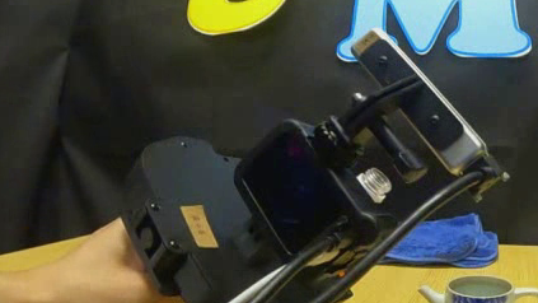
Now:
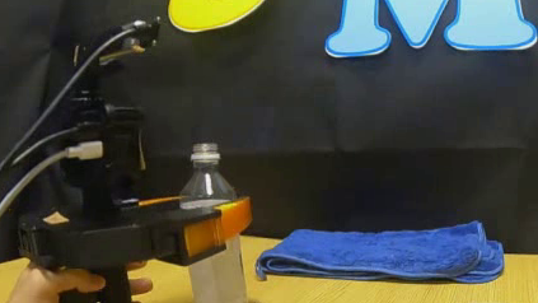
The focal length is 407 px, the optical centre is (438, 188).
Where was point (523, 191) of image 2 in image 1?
[516, 187]
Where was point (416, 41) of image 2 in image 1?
[420, 48]
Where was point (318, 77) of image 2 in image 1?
[329, 79]
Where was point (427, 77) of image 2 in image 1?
[431, 81]
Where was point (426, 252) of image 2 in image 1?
[427, 240]
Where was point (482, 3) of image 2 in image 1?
[482, 13]
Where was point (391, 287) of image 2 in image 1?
[395, 270]
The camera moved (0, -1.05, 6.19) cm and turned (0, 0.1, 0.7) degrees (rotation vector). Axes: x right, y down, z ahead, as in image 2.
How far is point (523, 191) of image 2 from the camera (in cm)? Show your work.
In image 1: (516, 187)
Lens distortion: small
Corrected for the turn = (516, 187) rotated by (0, -0.1, -0.7) degrees = (515, 186)
Disparity in x = 515 - 523 = -8 px, too small to triangulate
Depth by eye ~ 66.0 cm
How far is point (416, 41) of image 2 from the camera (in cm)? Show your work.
In image 1: (420, 48)
Lens distortion: too large to triangulate
Depth by eye ~ 63.1 cm
